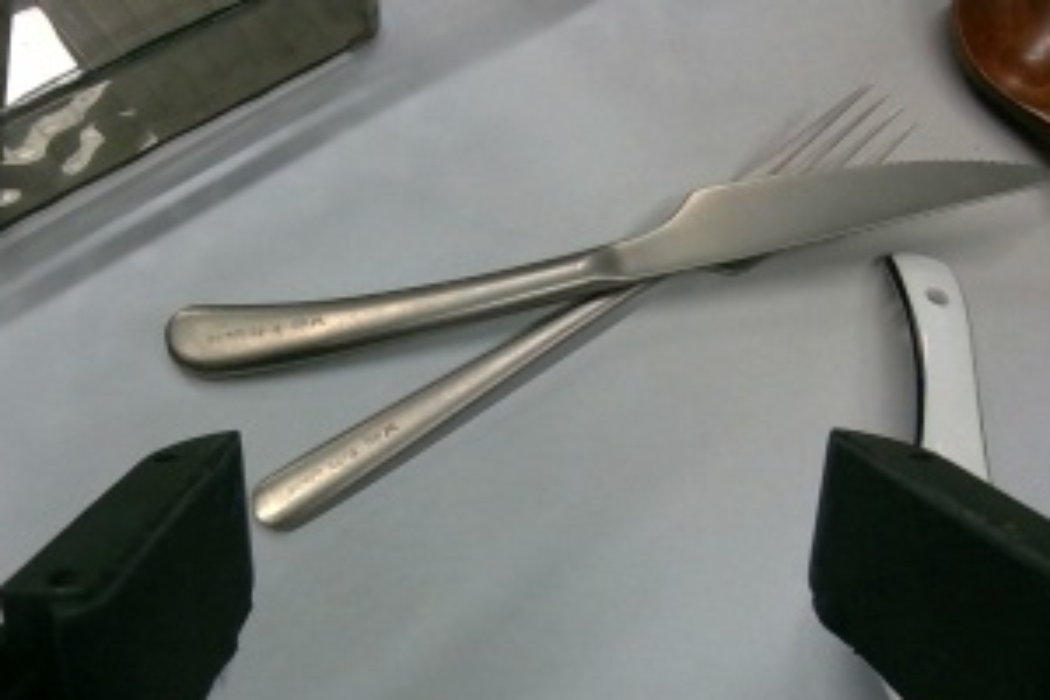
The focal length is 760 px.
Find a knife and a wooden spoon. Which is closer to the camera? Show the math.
Knife: at (743, 218), depth: about 19.5 cm
Wooden spoon: at (1027, 40), depth: about 22.0 cm
Depths: 19.5 < 22.0
Closer to the camera: knife
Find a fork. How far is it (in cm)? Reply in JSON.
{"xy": [316, 481], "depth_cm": 17.9}
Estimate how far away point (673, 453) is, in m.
0.187
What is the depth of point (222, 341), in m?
0.189
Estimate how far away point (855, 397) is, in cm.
19.5
